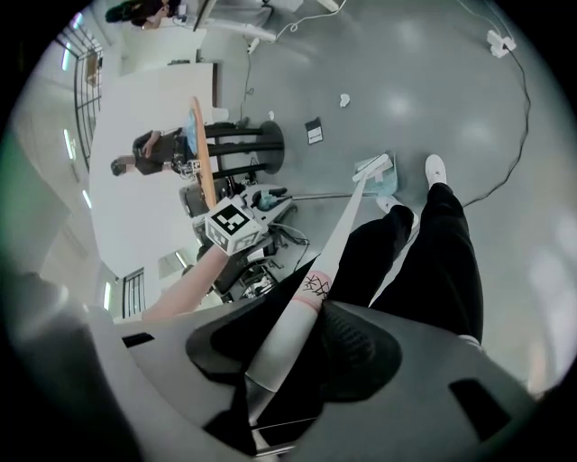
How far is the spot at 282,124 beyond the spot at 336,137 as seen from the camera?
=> 28.4 centimetres
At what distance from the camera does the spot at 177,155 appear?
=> 78.7 centimetres
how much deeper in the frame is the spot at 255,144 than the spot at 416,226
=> 41.2 centimetres
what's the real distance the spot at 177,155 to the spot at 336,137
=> 120.1 centimetres
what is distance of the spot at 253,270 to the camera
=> 201.4 centimetres
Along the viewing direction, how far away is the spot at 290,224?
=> 163.8 centimetres
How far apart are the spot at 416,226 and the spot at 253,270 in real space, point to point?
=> 201.1 centimetres
